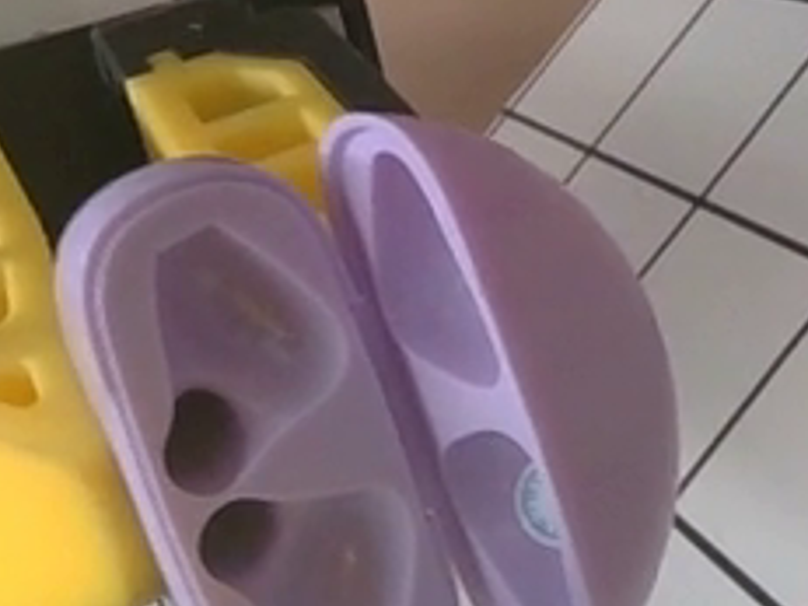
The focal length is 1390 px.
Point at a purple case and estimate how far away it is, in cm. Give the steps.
Pixel: (362, 404)
Opposite edges: (130, 488), (666, 354)
Size in the image = √((666 - 130)² + (488 - 354)²) = 552 px
Real size ≈ 4.2 cm
Distance = focal length · real size / size in the image = 1390 · 4.2 / 552 = 10.6 cm
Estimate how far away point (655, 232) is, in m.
0.560
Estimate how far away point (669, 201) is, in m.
0.568
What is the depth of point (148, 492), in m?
0.105
